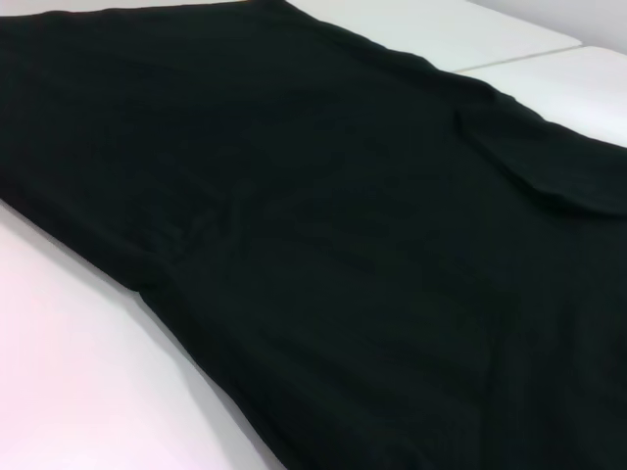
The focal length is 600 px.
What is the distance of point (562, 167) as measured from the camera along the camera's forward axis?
0.503 metres

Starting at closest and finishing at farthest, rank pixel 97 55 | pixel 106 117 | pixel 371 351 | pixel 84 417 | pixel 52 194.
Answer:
pixel 84 417 < pixel 371 351 < pixel 52 194 < pixel 106 117 < pixel 97 55

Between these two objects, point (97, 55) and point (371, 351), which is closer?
point (371, 351)

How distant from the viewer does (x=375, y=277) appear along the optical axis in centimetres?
34.2

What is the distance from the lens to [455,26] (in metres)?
0.880

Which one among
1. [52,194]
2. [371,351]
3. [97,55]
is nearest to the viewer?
[371,351]

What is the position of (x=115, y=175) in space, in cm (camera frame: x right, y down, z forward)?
(-12.6, -4.1, 39.5)

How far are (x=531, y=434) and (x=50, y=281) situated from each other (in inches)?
9.45

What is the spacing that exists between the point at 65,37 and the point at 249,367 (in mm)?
451

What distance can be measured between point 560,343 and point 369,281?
105 millimetres

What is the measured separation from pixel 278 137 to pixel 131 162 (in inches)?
4.82

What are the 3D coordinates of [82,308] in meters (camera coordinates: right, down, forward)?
(-0.109, 0.034, 0.291)

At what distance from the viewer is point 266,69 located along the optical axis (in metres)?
0.605

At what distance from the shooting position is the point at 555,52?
846 mm

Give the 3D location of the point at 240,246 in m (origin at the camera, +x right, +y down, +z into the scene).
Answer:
(-0.039, 0.005, 0.347)

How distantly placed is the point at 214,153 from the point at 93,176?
3.55 inches

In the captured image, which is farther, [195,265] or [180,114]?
[180,114]

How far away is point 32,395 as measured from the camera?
0.808ft

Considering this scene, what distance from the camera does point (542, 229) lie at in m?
0.416

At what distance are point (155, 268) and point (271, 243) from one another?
2.80 inches

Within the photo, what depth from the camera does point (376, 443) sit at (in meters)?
0.246

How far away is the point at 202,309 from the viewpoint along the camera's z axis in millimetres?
297

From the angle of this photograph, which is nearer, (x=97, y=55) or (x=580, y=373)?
(x=580, y=373)
